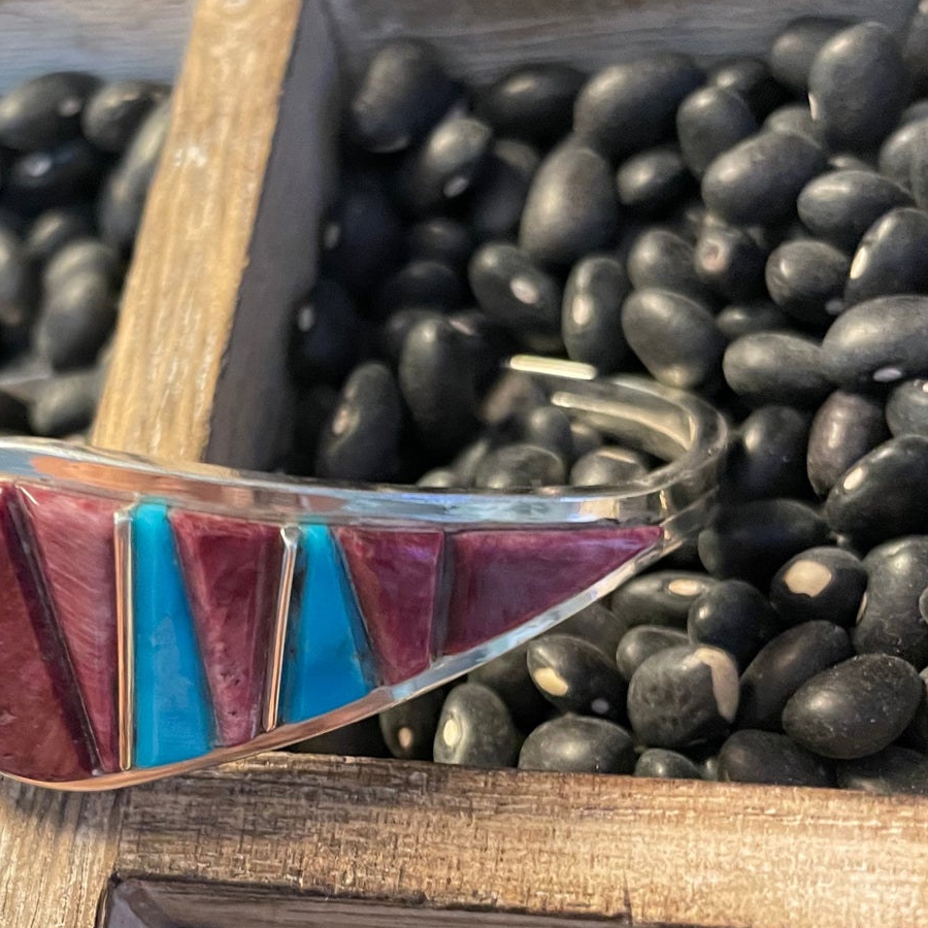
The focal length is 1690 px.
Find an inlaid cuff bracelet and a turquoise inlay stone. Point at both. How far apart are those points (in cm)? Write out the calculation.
Inlaid cuff bracelet: at (171, 581), depth ≈ 9.7 cm
Turquoise inlay stone: at (165, 651), depth ≈ 9.9 cm
Gap across the image ≈ 0.4 cm
Depth gap = 9.9 - 9.7 = 0.2 cm
Total distance = sqrt(gap across the image^2 + depth gap^2) = sqrt(0.4^2 + 0.2^2) = 0.4 cm
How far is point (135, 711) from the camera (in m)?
0.101
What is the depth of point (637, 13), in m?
0.140
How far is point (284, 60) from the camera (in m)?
0.134
